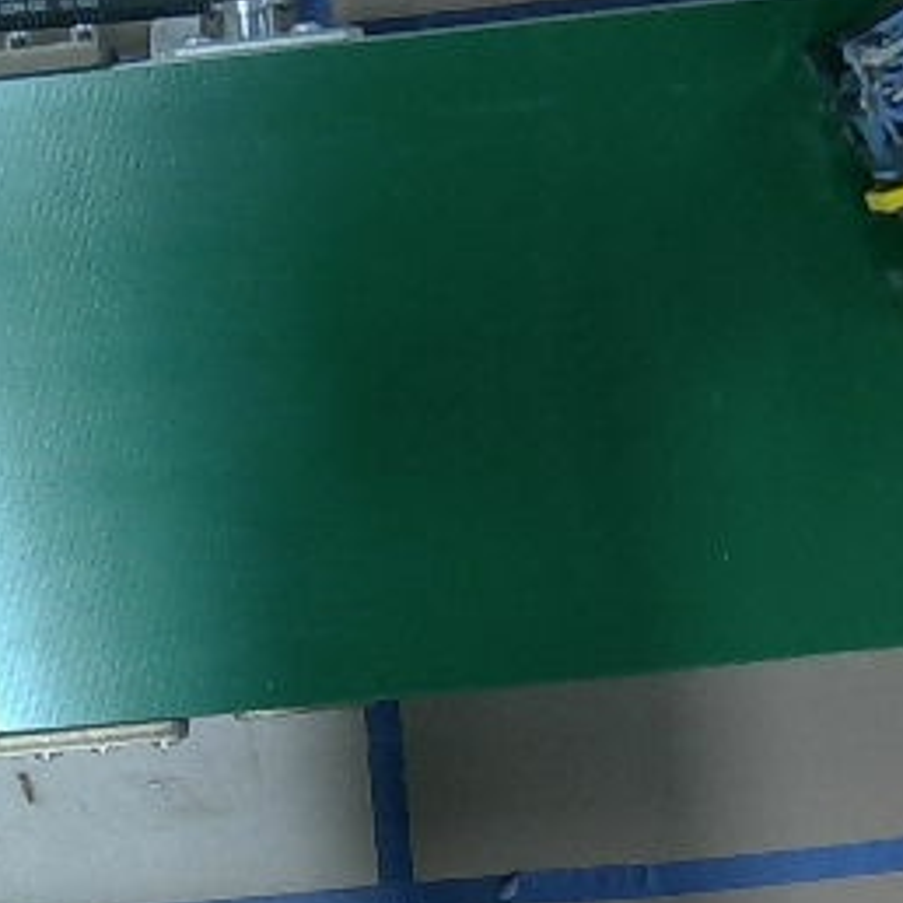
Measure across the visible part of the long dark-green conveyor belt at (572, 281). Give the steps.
Physical span ≈ 14.7 cm
Opposite edges: (545, 23), (613, 674)
Span in pixels = sqrt((613 - 545)^2 + (674 - 23)^2) = 655 px
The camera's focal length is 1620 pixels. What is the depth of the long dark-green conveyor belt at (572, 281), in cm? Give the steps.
Depth = focal length * physical span / span in pixels = 1620 * 14.7 / 655 = 36.4 cm
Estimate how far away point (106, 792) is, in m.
0.46
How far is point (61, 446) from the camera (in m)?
0.37
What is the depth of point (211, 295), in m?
0.36
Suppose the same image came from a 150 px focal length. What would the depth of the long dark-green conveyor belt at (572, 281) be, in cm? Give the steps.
Depth = focal length * physical span / span in pixels = 150 * 14.7 / 655 = 3.4 cm
